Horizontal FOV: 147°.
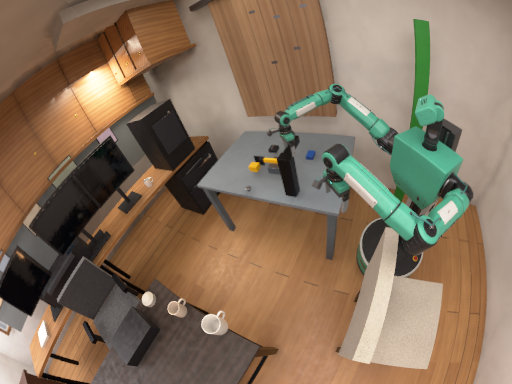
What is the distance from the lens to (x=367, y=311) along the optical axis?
19.74 inches

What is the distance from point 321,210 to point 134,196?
1823 mm

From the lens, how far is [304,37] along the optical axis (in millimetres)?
1191

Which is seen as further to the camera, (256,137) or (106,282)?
(256,137)

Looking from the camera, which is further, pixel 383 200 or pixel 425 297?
pixel 425 297

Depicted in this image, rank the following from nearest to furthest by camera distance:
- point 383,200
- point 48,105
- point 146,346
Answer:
point 383,200 < point 146,346 < point 48,105

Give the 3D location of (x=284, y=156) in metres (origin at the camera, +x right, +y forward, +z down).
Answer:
(0.165, 1.136, -0.206)

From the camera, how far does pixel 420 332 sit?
59.0cm

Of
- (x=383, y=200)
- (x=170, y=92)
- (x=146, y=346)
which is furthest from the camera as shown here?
(x=170, y=92)

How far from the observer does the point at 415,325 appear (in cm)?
63.0

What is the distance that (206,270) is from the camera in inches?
75.76

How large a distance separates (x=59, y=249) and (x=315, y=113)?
2.739 meters

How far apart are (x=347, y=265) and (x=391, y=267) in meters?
1.142

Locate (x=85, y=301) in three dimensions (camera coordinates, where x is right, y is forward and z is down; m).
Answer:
(-1.509, 1.112, 0.969)

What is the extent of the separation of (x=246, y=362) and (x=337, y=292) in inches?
40.98

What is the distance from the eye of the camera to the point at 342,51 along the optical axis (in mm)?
1227

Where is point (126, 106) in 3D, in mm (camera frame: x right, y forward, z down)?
(-1596, 1942, -1054)

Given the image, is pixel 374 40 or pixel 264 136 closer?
pixel 374 40

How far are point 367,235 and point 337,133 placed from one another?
3.401 ft

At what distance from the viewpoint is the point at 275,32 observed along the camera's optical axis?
124.9 cm

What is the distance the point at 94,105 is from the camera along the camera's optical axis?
1580mm

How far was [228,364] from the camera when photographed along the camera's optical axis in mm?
686

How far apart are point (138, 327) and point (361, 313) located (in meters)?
1.135
